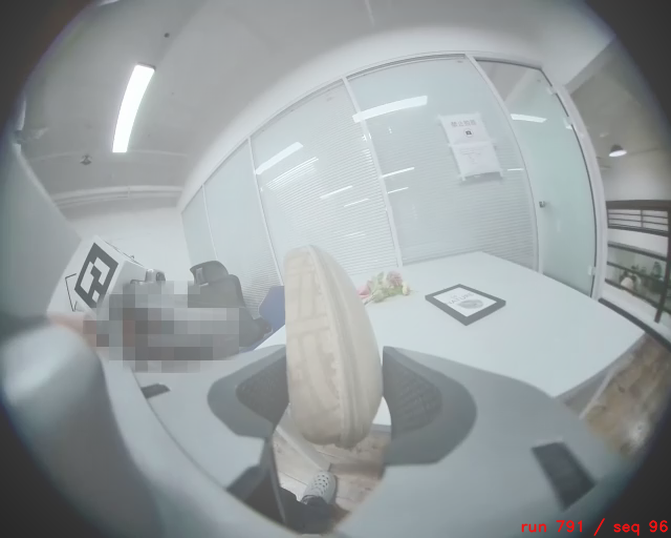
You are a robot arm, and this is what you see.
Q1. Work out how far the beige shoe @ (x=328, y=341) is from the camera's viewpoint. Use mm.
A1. 73 mm

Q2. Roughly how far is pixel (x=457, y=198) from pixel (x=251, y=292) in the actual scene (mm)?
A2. 2144 mm

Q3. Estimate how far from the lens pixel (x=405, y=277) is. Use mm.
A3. 801 mm

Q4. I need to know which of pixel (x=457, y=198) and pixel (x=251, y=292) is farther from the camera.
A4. pixel (x=251, y=292)

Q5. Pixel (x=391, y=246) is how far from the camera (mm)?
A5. 1072 mm

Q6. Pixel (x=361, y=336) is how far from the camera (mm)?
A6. 84 mm

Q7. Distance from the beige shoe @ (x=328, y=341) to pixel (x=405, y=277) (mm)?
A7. 811 mm

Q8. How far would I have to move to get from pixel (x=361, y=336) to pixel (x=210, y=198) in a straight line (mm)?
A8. 2588 mm

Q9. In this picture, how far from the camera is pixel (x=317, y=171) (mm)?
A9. 1116 mm

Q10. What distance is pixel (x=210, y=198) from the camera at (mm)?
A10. 1681 mm

